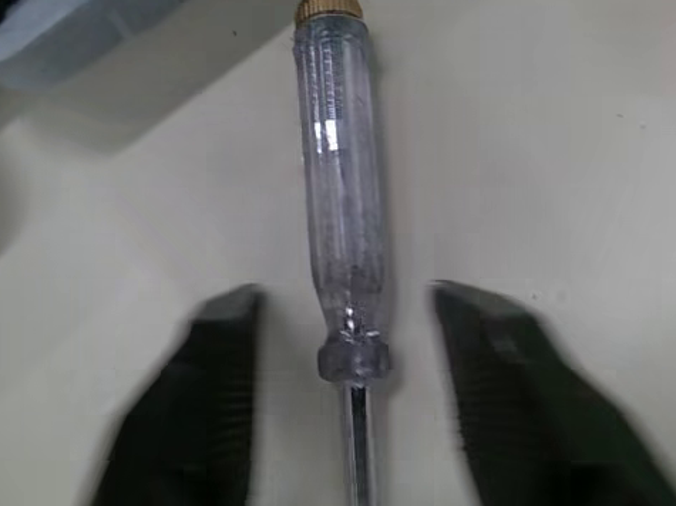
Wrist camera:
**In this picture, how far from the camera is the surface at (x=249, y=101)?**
0.103 meters

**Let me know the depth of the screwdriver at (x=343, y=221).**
0.095 meters

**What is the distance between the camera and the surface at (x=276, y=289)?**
0.101 meters

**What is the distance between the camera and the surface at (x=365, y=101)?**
0.100 meters

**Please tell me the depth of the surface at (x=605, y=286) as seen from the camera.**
0.102 meters

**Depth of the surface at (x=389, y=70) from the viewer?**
0.106 meters

